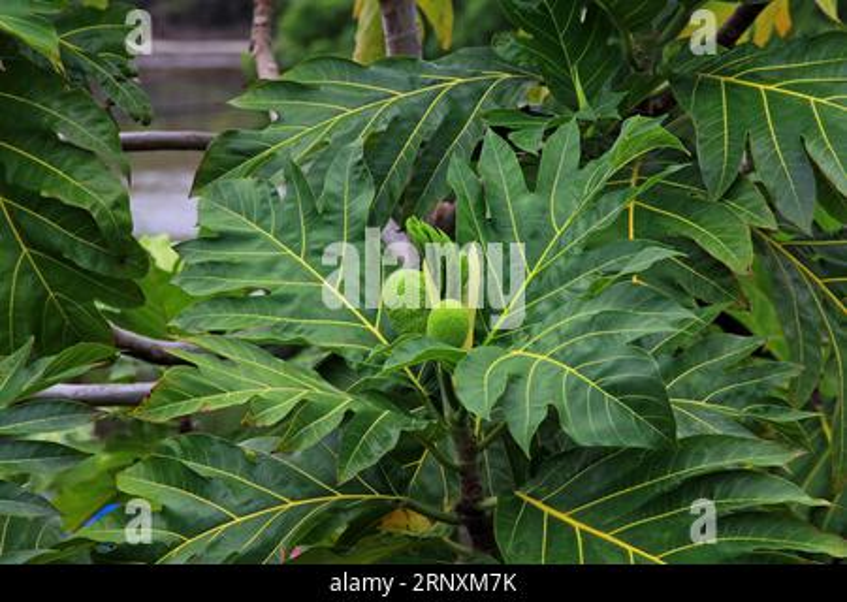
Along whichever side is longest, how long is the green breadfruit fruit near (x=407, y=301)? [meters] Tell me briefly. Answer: The maximum extent of the green breadfruit fruit near (x=407, y=301) is roughly 0.1m.
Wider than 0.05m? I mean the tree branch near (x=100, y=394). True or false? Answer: False
